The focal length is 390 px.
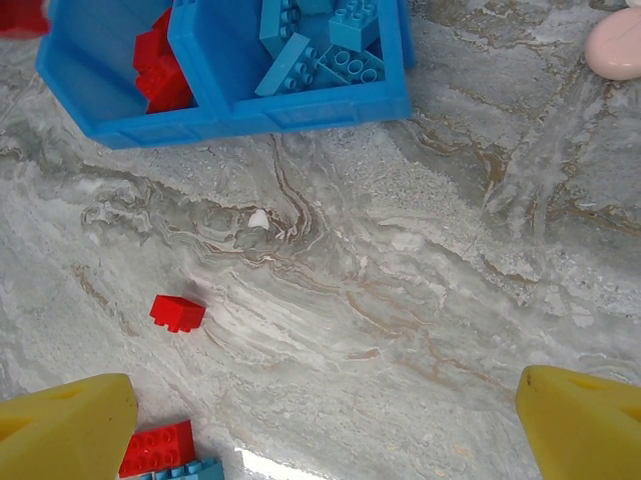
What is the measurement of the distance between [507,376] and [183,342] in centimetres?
26.6

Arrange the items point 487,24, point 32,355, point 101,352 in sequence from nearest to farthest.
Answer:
point 487,24 → point 101,352 → point 32,355

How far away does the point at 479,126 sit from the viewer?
0.303 meters

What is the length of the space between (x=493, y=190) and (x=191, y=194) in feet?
0.897

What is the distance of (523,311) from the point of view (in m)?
0.266

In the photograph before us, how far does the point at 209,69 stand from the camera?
0.293 meters

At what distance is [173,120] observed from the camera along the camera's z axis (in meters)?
0.338

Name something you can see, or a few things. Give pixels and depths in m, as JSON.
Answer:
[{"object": "grey marbled table", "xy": [401, 301], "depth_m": 0.295}]

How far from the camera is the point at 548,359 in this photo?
0.255 meters

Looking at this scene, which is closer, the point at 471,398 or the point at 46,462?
the point at 46,462

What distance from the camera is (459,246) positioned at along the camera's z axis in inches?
11.39

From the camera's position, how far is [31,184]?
474 millimetres

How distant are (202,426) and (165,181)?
238mm

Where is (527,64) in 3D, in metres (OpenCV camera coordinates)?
(0.159, -0.137, 0.300)

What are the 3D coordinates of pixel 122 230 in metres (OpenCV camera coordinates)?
(-0.208, -0.010, 0.407)

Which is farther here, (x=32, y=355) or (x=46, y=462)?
(x=32, y=355)

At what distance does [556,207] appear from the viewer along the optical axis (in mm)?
272

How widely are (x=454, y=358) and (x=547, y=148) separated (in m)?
0.167
